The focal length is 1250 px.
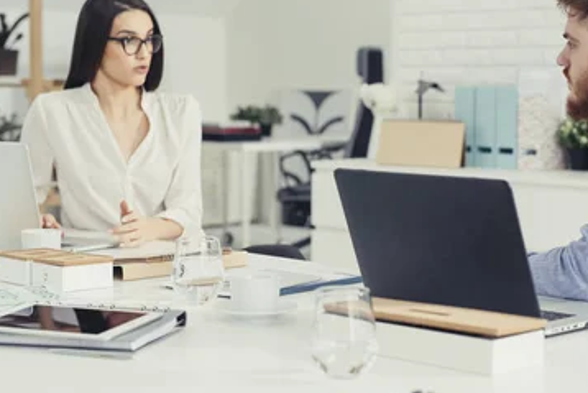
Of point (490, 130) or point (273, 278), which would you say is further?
point (490, 130)

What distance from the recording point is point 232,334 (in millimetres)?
1960

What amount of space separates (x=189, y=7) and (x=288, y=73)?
37.0 inches

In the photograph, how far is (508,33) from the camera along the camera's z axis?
5.02 meters

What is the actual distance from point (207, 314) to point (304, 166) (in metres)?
7.15

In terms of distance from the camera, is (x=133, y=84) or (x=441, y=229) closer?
(x=441, y=229)

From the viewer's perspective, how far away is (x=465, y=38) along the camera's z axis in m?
5.18

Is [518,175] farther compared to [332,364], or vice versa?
[518,175]

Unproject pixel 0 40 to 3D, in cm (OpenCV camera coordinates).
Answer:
(-148, -79, 637)

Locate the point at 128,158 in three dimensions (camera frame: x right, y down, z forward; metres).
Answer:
(-0.46, -0.11, 3.49)

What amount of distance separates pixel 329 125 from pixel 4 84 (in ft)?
11.0

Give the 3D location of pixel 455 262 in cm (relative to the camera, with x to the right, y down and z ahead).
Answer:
(23, 9, 179)

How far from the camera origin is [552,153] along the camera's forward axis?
475 cm

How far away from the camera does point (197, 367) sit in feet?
5.67

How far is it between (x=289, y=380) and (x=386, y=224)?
34 cm

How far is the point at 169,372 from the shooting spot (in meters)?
1.70

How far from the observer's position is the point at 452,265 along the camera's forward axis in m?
1.80

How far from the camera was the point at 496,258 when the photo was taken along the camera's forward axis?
5.71 ft

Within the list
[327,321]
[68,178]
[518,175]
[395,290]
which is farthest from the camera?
[518,175]

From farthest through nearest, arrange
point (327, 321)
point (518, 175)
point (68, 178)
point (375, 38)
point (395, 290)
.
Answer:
point (375, 38)
point (518, 175)
point (68, 178)
point (395, 290)
point (327, 321)

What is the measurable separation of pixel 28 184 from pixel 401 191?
117 cm

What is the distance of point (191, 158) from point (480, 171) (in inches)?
61.8

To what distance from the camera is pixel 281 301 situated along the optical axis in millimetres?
2175
